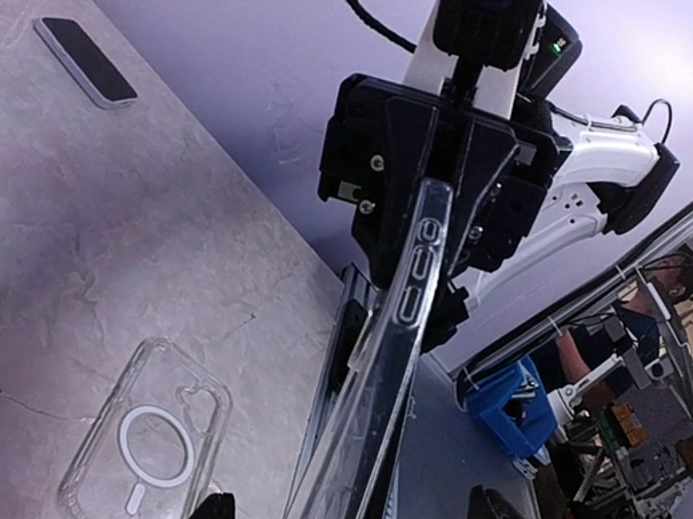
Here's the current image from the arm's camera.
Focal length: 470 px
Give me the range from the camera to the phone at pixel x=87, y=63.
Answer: Roughly 17.2 in
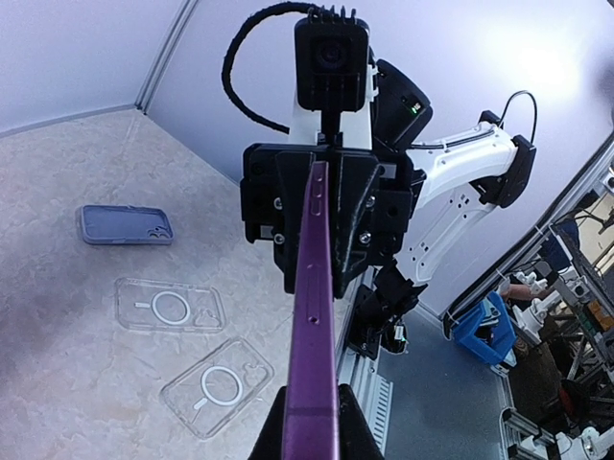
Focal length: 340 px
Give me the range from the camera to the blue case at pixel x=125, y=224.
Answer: Roughly 18.9 in
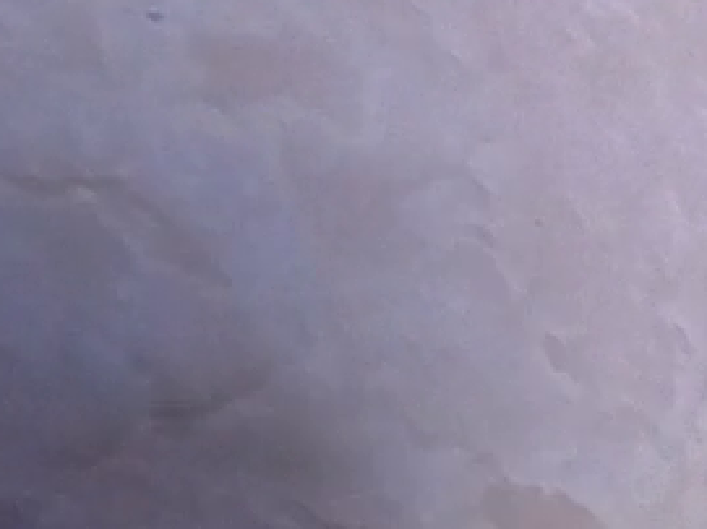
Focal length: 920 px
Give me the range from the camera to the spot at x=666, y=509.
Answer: Roughly 6.2 in
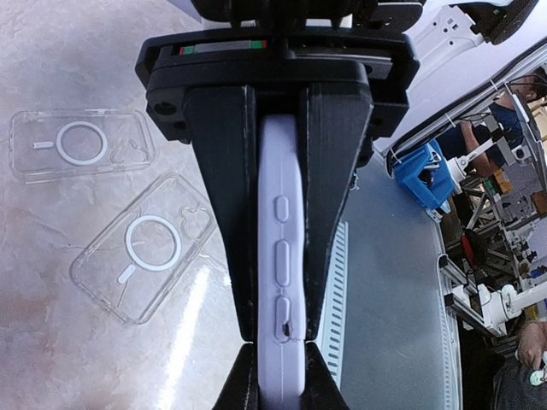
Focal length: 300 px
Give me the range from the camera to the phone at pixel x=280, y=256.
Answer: Roughly 2.8 in
